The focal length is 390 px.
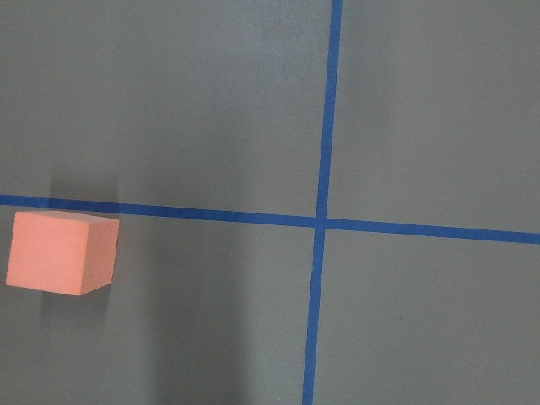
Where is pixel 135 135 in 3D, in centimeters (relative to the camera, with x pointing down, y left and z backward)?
(-6.3, 13.0, -37.5)

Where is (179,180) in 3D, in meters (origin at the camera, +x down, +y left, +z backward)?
(-0.020, 0.087, -0.374)

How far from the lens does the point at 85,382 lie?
37.2 centimetres

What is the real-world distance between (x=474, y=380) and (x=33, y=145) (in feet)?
1.569

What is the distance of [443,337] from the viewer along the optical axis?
36.7 centimetres

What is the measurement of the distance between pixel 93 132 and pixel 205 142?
0.359 feet

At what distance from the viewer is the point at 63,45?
0.378 m

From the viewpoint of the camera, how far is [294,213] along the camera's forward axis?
37.1 cm

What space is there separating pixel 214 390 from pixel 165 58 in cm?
32.2

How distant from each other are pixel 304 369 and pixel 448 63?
1.058 ft

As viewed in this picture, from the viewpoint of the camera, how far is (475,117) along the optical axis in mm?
370

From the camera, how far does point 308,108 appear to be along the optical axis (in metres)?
0.373

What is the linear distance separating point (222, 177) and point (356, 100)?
0.485 ft

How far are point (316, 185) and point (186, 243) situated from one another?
5.36 inches

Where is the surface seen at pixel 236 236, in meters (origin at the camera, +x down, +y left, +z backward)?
(0.034, 0.032, -0.372)

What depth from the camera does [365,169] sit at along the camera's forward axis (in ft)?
1.217

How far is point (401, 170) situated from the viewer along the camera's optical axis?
37.0 cm

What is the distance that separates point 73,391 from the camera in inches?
14.66
